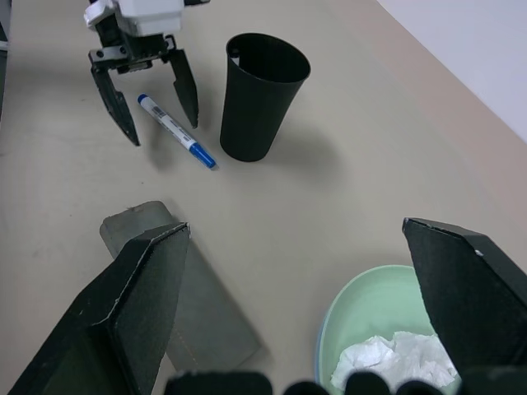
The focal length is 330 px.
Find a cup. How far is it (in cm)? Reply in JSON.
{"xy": [259, 94], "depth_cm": 29.2}
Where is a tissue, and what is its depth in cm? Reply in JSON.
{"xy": [395, 358], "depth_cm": 25.5}
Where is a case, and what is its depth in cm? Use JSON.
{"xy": [198, 312], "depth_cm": 23.7}
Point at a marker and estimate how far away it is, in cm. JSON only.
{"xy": [176, 130], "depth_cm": 34.8}
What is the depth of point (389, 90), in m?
0.545
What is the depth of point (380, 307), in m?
0.288
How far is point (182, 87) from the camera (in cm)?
33.5
